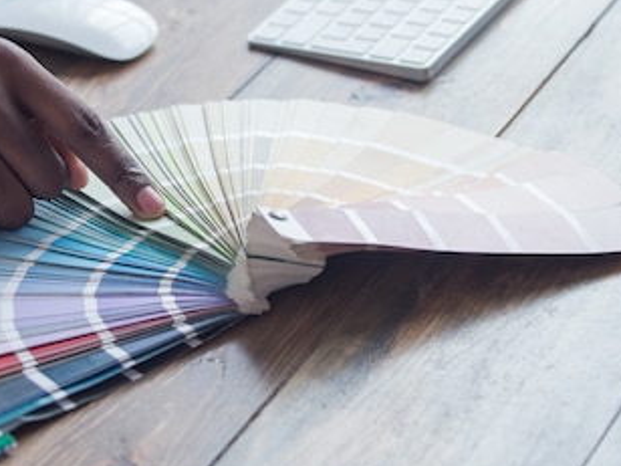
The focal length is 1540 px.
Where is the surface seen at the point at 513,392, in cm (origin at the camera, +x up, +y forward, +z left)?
(-9, 87, -11)

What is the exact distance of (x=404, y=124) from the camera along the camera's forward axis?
1094 millimetres

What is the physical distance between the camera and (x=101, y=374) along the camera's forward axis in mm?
887

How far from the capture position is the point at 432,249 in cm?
95

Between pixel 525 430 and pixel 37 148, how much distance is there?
1.29 feet

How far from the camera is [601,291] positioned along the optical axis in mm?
942

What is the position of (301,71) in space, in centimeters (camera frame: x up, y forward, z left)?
(13, 119, 1)

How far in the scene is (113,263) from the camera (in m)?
0.97

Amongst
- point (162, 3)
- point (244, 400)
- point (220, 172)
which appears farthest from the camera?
point (162, 3)

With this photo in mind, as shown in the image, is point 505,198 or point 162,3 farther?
point 162,3

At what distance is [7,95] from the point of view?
3.43 feet

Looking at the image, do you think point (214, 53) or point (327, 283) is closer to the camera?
point (327, 283)

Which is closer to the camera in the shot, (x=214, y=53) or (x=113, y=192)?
(x=113, y=192)

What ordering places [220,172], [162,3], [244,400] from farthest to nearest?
[162,3] → [220,172] → [244,400]

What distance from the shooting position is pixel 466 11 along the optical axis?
1229mm

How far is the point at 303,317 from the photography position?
934 millimetres

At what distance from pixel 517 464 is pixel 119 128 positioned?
1.39ft

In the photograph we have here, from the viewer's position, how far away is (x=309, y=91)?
1160 millimetres

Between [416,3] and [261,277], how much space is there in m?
0.39

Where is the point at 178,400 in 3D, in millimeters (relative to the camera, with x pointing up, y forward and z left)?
(-95, 874, 75)

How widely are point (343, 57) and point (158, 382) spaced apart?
1.27ft

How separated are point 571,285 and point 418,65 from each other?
0.28 meters

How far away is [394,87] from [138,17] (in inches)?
8.9
